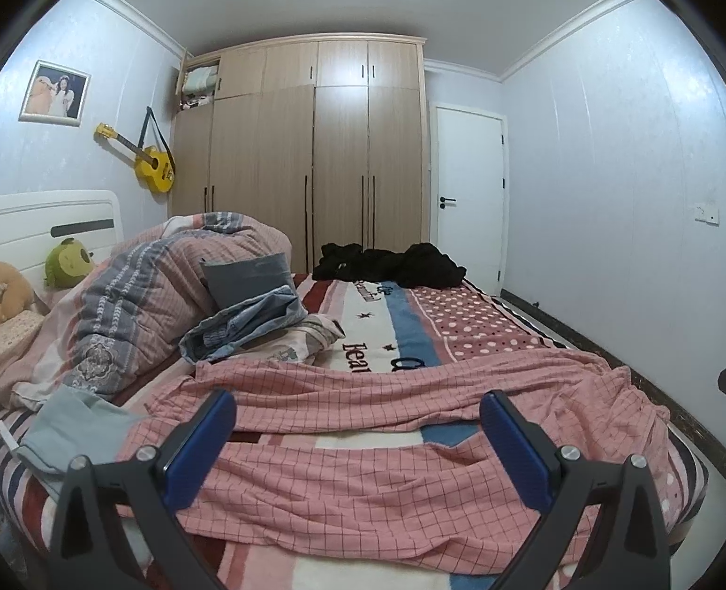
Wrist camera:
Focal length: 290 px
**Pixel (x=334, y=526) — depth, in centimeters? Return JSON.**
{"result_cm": 19.4}

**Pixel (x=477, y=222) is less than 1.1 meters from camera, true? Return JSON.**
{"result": false}

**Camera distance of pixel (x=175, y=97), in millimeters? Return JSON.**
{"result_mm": 1704}

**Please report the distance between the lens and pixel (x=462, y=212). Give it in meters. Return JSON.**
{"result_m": 2.685}

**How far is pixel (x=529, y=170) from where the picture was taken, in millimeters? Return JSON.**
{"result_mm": 2169}

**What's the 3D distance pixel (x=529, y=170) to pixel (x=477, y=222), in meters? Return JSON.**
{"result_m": 0.791}

